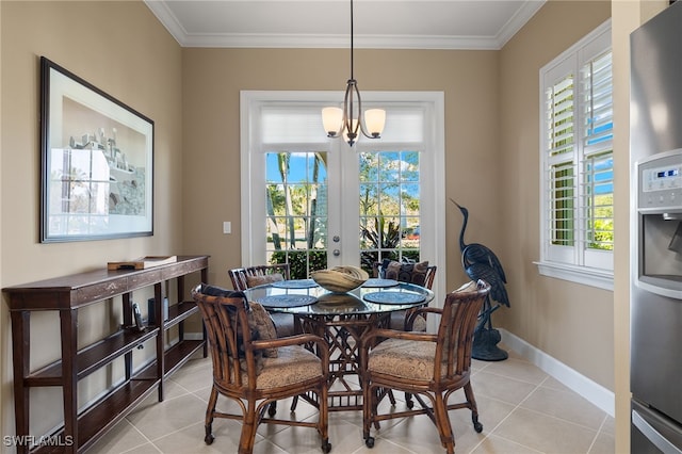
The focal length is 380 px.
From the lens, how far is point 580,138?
8.88 ft

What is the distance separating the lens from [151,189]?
10.4 feet

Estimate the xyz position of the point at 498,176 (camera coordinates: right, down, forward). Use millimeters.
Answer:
(1649, -531, 3941)

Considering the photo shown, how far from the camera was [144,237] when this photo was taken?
3.04 meters

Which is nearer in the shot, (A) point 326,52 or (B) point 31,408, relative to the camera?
(B) point 31,408

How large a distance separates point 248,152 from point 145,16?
4.61 feet

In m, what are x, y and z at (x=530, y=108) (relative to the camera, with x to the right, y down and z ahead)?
(1.68, -1.06, 3.35)

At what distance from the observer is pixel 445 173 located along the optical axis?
3922 mm

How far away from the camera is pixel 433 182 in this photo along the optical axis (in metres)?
3.99

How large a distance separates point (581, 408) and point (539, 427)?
0.46 meters

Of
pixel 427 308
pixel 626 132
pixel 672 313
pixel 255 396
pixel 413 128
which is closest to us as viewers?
pixel 672 313

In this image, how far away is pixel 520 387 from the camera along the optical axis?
280 cm

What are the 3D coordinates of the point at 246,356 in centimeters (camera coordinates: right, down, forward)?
(-45, 62, 181)

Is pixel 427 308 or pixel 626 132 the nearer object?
pixel 626 132

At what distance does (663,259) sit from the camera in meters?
1.20

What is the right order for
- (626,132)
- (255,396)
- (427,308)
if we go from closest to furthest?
(626,132), (255,396), (427,308)

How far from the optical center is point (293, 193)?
3.96m

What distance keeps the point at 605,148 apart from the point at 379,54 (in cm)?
232

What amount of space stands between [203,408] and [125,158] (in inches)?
72.8

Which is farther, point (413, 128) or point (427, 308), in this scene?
point (413, 128)

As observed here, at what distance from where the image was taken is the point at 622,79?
1.38 metres

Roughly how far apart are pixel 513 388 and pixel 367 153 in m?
2.52

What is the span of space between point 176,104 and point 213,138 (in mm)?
455
